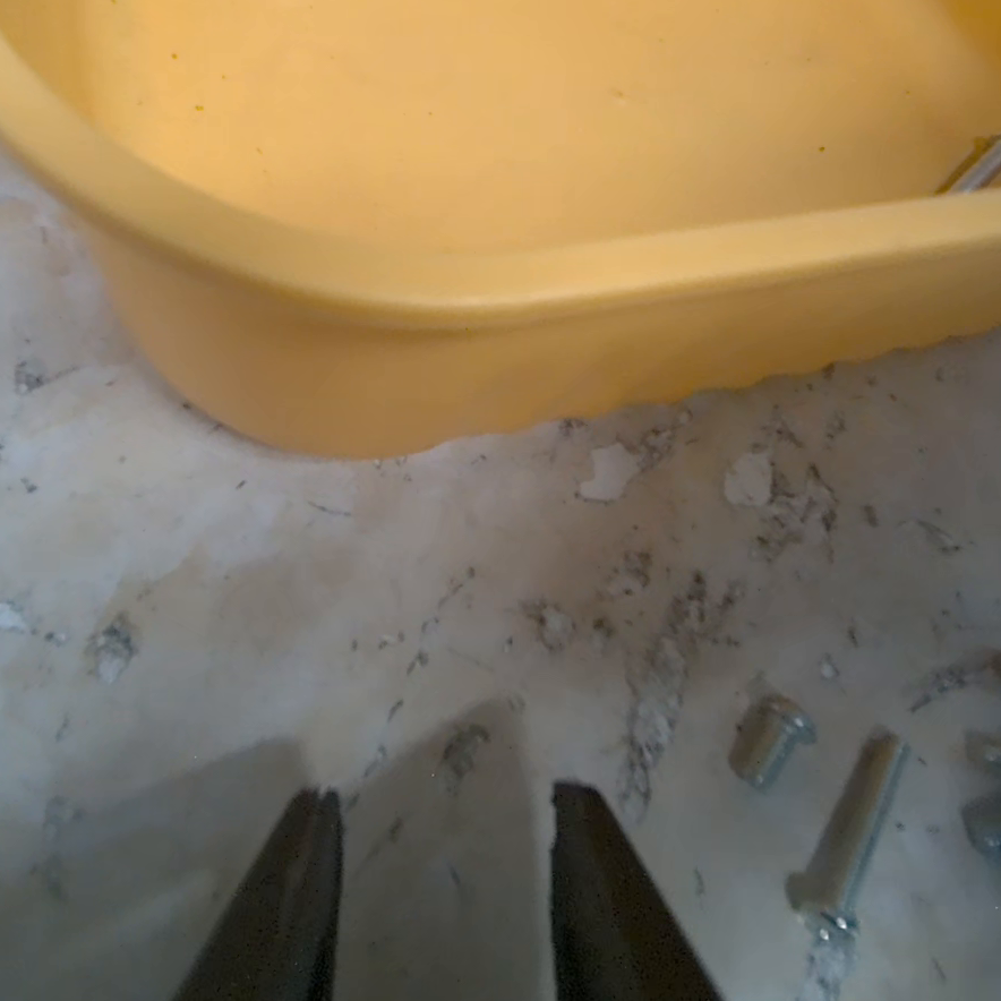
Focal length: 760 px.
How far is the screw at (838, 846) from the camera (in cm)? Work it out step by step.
Real size ~ 3.1 cm
Edge pixels: (813, 928), (874, 732)
Size in pixels = sqrt((874 - 813)**2 + (928 - 732)**2) = 205 px
Depth = focal length * real size / size in pixels = 760 * 3.1 / 205 = 11.5 cm
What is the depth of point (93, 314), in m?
0.130
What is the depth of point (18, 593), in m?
0.110
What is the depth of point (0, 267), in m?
0.130
